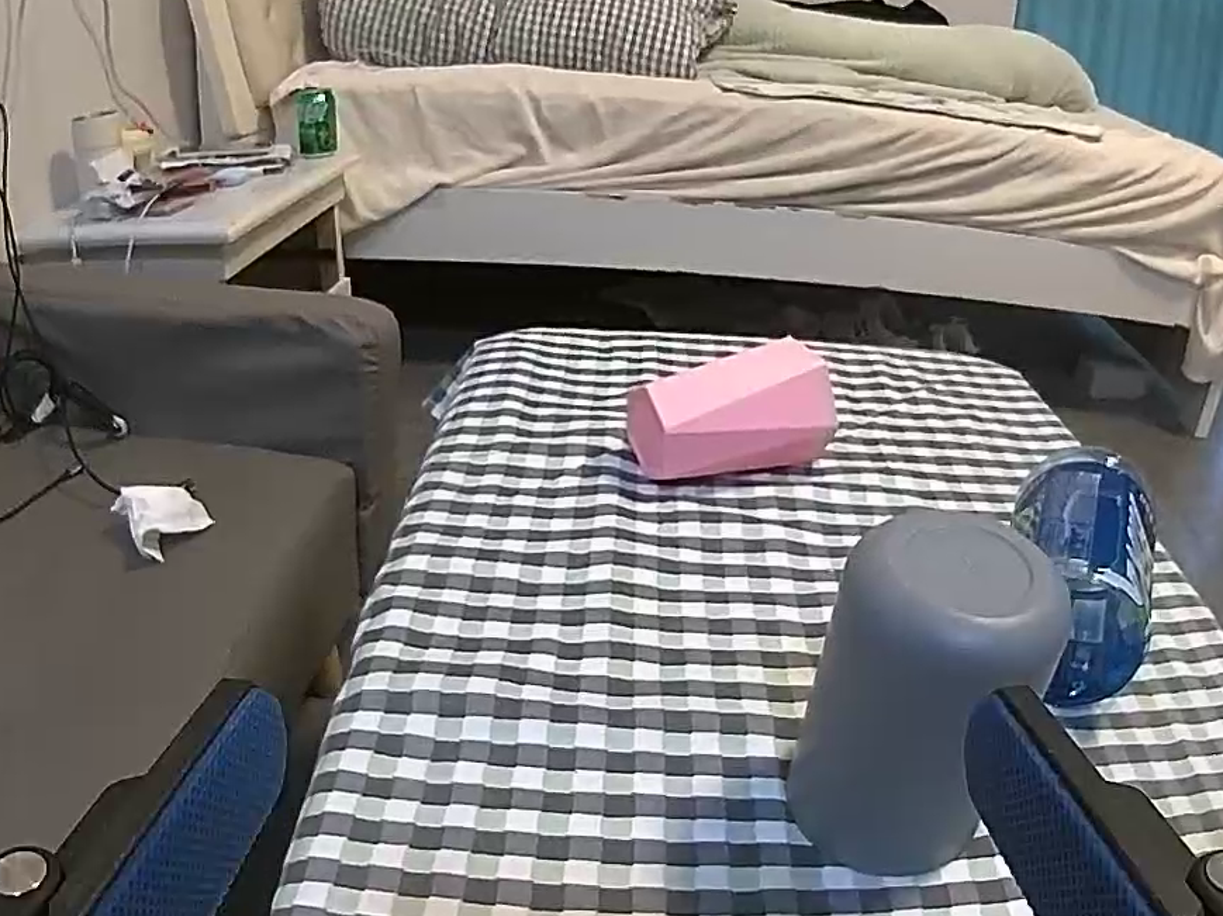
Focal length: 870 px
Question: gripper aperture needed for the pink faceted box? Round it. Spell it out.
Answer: six centimetres

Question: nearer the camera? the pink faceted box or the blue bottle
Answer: the blue bottle

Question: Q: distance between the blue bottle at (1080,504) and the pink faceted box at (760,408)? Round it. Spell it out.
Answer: seventeen centimetres

